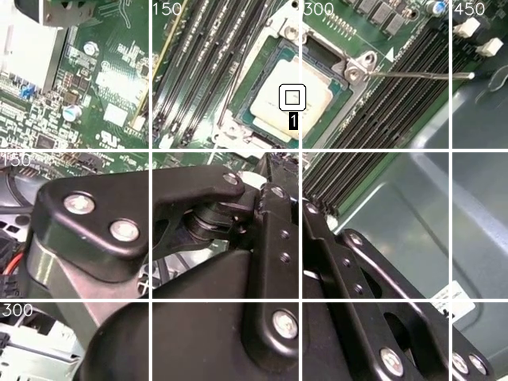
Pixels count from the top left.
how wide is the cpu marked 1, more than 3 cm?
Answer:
Yep.
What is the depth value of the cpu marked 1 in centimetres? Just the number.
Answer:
19.8
